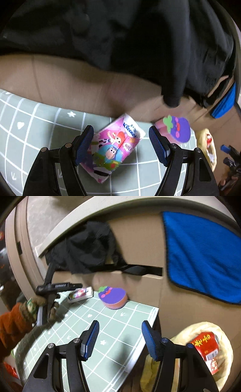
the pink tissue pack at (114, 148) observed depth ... 11.2 centimetres
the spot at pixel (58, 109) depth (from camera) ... 13.3 centimetres
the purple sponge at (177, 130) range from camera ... 16.4 centimetres
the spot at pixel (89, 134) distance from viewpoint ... 9.7 centimetres
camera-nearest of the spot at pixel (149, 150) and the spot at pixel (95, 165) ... the spot at pixel (95, 165)
